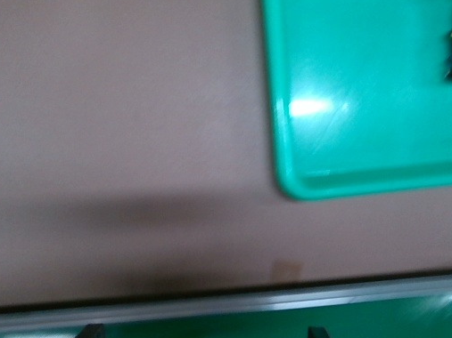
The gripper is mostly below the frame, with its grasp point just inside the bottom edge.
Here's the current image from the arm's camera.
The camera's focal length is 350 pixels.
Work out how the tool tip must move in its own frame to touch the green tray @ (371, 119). right: 14.0 centimetres, up: 12.5 centimetres, forward: 16.6 centimetres
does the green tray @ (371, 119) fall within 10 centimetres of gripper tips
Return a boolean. false
